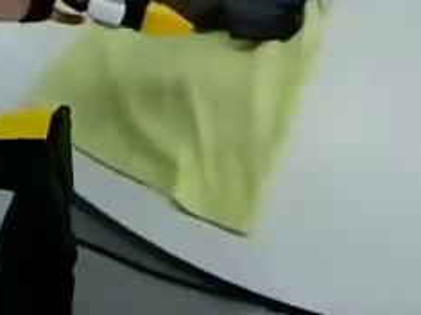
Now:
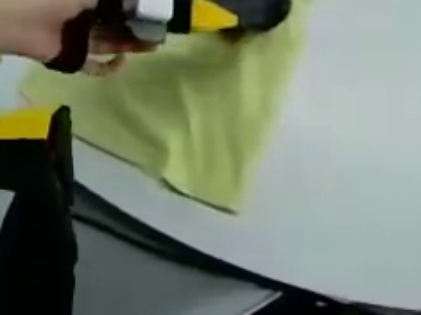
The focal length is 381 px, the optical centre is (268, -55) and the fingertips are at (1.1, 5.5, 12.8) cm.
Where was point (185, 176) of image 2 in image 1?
[196, 196]
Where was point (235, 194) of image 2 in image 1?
[247, 216]
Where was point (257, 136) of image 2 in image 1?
[269, 154]
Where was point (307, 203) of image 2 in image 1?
[320, 224]
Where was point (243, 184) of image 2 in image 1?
[255, 205]
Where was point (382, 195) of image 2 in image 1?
[395, 214]
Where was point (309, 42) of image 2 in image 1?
[323, 56]
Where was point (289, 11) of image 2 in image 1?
[302, 25]
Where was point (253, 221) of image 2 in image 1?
[264, 241]
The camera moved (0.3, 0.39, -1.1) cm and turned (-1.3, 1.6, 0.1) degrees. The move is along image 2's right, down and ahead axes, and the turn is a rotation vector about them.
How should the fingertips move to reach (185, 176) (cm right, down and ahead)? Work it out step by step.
Match in image 1: (196, 196)
Lens distortion: too large to triangulate
Depth by eye ~ 27.4 cm
Right of the camera ~ -7.0 cm
Down from the camera ~ 19.6 cm
Offset = (right, down, depth) - fingertips = (-7.0, 19.6, 27.4) - (1.1, 5.5, 12.8) = (-8.1, 14.1, 14.6) cm
If I closed now, would that point be between the fingertips? no
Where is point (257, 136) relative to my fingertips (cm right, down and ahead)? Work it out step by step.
Match in image 1: (269, 154)
Lens distortion: too large to triangulate
Depth by eye ~ 29.1 cm
Right of the camera ~ -1.0 cm
Down from the camera ~ 16.2 cm
Offset = (right, down, depth) - fingertips = (-1.0, 16.2, 29.1) - (1.1, 5.5, 12.8) = (-2.1, 10.7, 16.3) cm
If I closed now, would that point be between the fingertips? no
